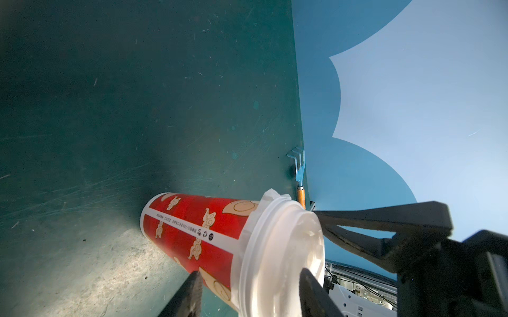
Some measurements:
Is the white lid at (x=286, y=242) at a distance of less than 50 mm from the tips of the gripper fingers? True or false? True.
